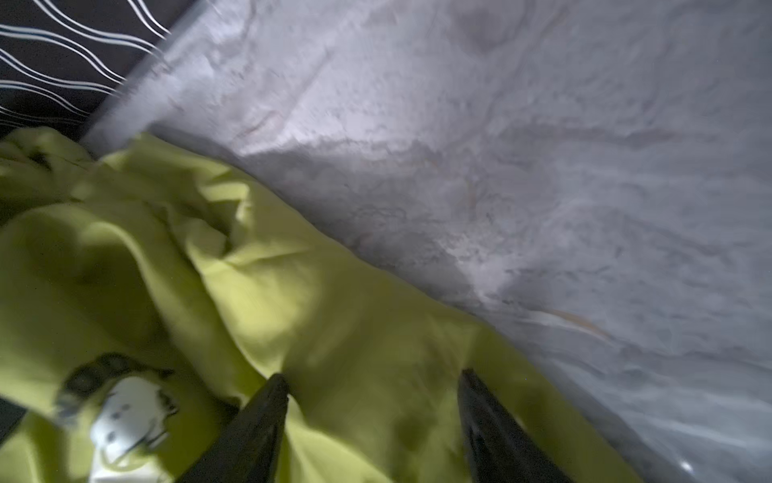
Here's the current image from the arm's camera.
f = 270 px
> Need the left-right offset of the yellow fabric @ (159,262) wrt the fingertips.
101 millimetres left, more or less.
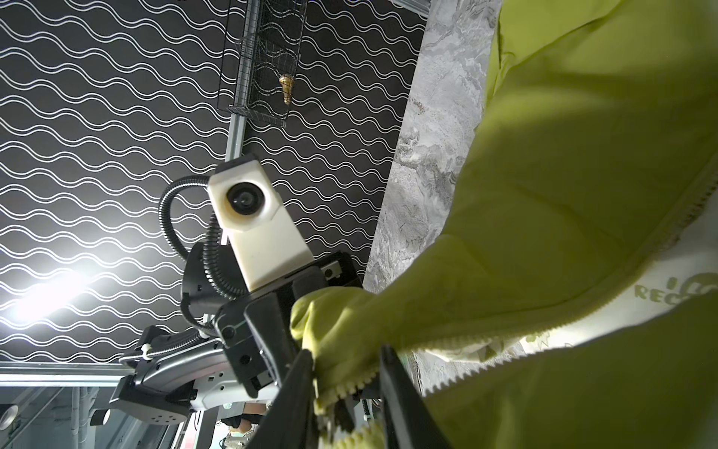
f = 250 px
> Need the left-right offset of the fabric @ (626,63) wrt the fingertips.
211 millimetres right, more or less.
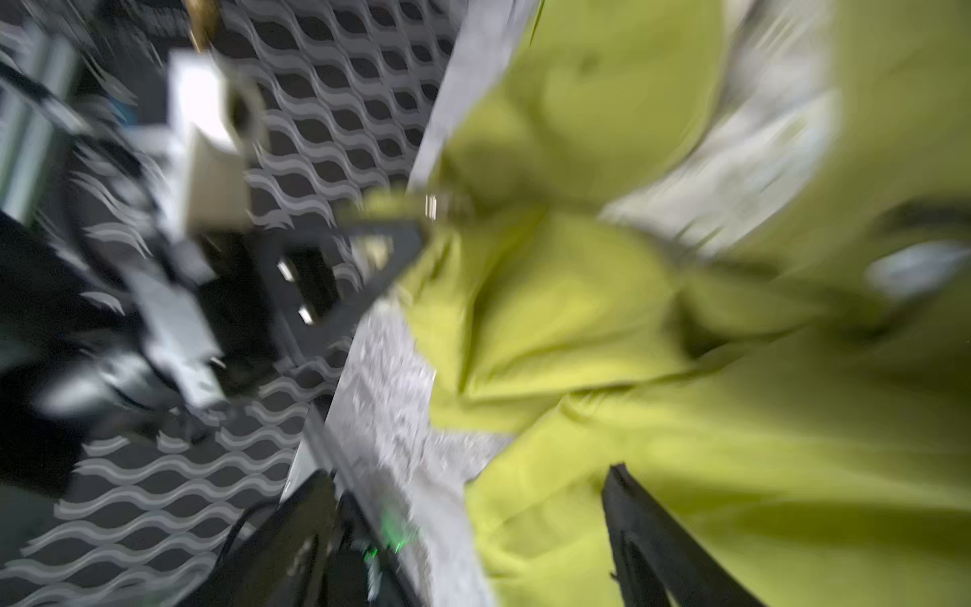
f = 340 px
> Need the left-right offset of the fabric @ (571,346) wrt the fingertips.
72 millimetres right, more or less.
